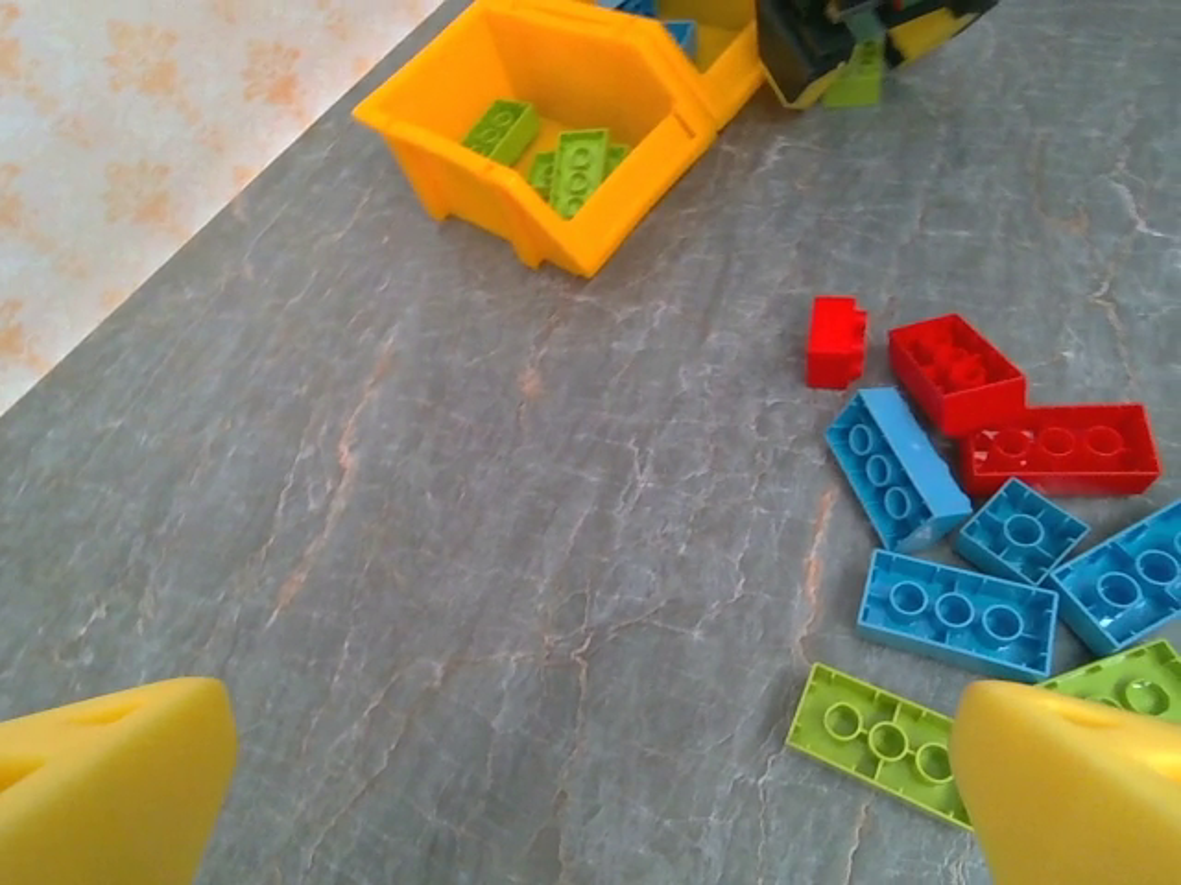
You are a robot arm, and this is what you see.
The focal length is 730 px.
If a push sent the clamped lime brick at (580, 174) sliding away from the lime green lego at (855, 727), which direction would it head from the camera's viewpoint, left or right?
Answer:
Left.
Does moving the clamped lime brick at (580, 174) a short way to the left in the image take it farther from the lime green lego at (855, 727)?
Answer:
Yes.
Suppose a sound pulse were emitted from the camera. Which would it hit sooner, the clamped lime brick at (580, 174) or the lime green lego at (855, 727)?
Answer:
The lime green lego.
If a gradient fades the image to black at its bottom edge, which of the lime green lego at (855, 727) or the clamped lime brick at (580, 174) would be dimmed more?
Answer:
The lime green lego.
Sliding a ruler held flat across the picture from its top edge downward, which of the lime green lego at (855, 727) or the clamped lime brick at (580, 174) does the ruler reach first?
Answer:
The clamped lime brick.
